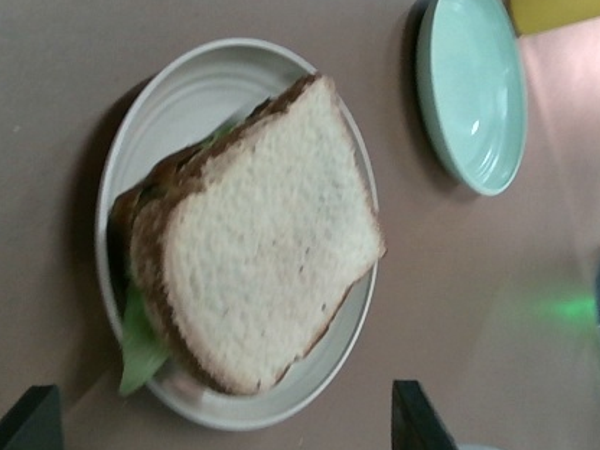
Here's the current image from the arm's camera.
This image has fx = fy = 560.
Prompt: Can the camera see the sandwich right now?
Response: Yes

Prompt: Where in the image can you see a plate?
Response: (x=178, y=104)

